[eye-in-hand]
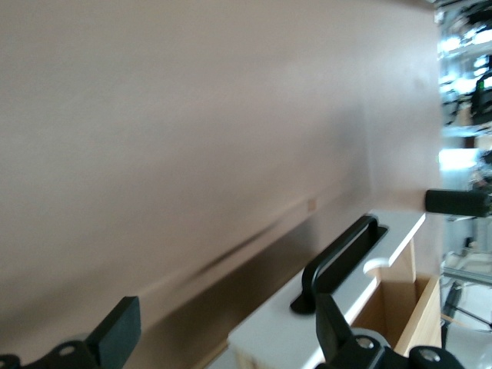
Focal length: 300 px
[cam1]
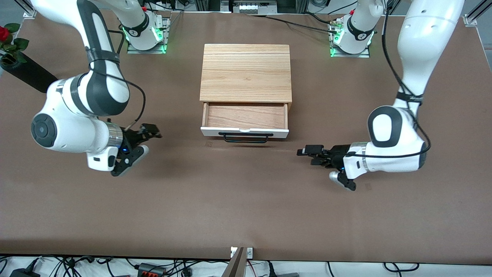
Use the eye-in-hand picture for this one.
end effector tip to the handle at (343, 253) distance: 22.2 centimetres
